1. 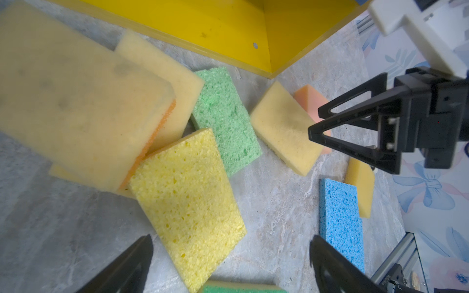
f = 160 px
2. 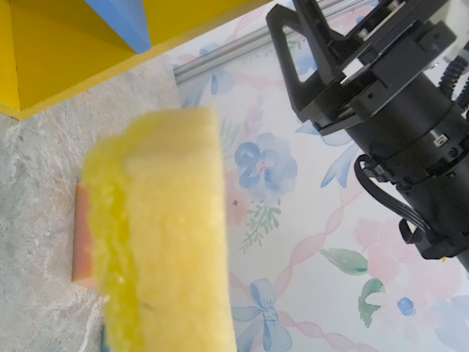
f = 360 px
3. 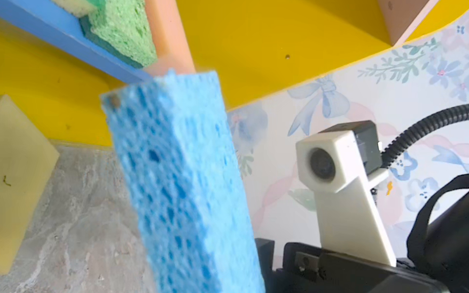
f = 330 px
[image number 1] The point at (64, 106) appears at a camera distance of 9.9 cm.
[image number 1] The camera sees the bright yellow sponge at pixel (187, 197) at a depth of 14.1 cm.
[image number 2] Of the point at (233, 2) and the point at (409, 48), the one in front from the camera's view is the point at (409, 48).
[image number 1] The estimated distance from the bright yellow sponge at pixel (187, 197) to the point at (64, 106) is 9.9 cm.
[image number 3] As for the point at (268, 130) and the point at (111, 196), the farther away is the point at (268, 130).
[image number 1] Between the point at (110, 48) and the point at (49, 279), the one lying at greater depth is the point at (110, 48).
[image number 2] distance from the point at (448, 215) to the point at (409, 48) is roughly 10.9 cm
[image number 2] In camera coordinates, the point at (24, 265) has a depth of 26.5 cm.
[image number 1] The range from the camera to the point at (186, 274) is 14.2 cm.
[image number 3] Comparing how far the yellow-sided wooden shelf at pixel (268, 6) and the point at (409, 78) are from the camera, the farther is the point at (409, 78).
